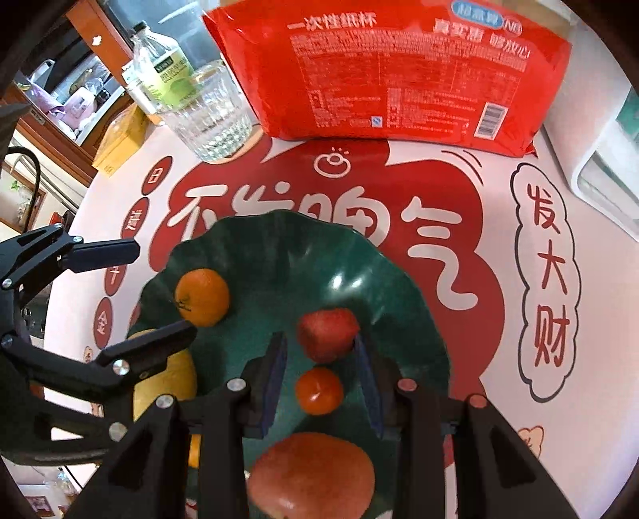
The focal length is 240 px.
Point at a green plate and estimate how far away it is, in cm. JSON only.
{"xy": [284, 265], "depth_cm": 16.1}
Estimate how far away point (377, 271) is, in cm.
14.0
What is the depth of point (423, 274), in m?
0.159
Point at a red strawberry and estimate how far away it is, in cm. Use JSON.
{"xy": [327, 334], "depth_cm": 11.7}
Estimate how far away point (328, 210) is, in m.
0.186
